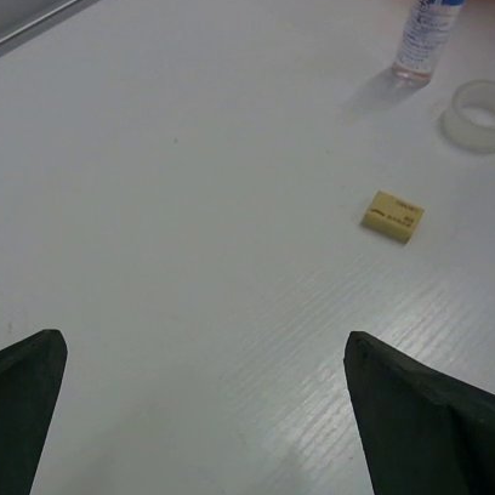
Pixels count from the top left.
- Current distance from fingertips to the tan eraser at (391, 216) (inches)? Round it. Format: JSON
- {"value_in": 8}
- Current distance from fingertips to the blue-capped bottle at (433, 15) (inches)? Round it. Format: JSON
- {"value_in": 12}
